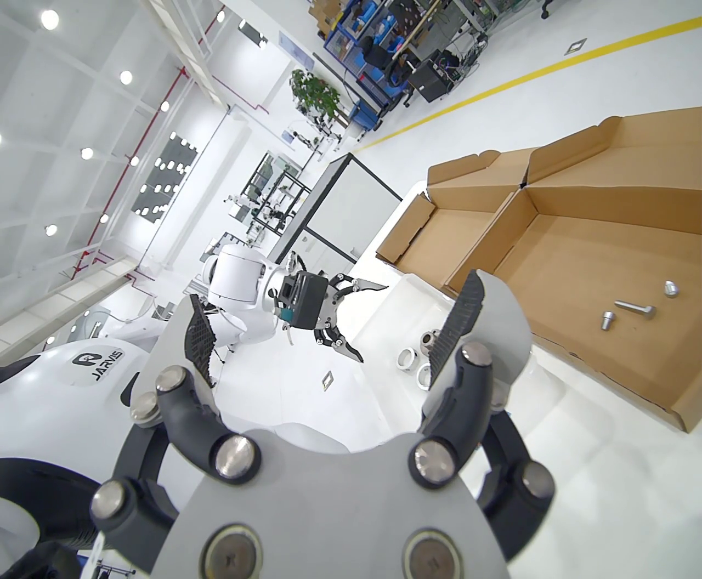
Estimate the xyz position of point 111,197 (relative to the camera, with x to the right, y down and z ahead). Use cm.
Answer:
(-443.9, -170.3, 501.2)

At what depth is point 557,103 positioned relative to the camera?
1.576 meters

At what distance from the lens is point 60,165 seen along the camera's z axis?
3495mm

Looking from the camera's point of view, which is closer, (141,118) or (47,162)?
(47,162)

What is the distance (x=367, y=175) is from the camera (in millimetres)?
1162

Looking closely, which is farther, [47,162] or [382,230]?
[47,162]

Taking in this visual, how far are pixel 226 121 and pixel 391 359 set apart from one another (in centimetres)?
617.1

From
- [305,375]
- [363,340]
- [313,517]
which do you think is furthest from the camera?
[305,375]

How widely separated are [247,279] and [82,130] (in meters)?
5.177

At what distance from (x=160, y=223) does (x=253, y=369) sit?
400.6 cm

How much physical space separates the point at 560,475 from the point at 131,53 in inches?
224.15

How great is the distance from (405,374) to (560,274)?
1.034 feet

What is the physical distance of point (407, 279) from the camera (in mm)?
525

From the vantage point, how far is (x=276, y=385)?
2907 mm

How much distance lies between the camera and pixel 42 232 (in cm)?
384.2

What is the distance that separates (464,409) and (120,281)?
23.479 feet

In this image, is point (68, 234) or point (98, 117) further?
point (68, 234)

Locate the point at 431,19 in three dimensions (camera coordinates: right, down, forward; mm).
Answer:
(1279, -3552, 3243)

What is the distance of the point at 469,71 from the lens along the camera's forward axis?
306.0 centimetres

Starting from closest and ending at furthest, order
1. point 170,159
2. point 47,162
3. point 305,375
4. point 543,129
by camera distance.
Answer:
1. point 543,129
2. point 305,375
3. point 47,162
4. point 170,159

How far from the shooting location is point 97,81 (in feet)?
10.601

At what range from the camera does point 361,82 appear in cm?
463.4

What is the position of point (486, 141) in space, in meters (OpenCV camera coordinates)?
(1.225, -1.173, 2.074)
